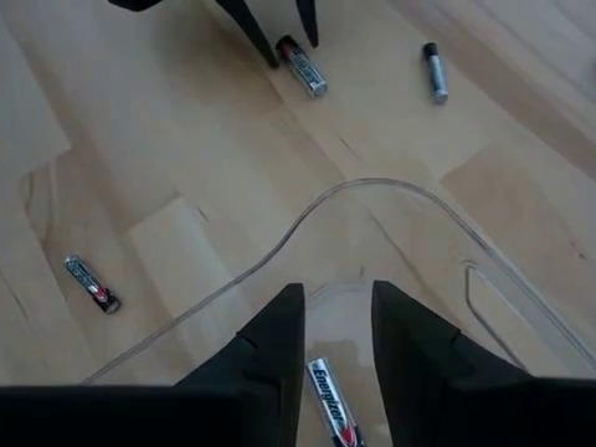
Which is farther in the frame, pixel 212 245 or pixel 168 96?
pixel 168 96

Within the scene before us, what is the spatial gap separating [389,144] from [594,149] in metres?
0.12

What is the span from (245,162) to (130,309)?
0.12 metres

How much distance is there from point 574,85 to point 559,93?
0.040ft

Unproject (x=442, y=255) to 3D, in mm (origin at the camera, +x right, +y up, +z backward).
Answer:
(83, -18, -234)

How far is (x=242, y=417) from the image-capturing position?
1.56 inches

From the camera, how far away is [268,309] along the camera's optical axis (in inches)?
3.30

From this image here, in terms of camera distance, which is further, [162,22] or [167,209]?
[162,22]

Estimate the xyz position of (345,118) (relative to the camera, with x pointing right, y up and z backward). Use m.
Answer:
(0.032, 0.069, -0.269)

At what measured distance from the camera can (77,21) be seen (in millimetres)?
316

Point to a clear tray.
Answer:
[389,190]

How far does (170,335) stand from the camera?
0.23 meters

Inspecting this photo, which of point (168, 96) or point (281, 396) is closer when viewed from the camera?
point (281, 396)

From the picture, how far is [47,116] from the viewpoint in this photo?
0.943ft

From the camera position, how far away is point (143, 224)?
0.834 ft

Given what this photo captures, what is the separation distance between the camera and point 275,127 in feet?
0.89

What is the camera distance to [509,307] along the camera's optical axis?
222 millimetres

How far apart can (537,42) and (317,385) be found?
26.8 centimetres
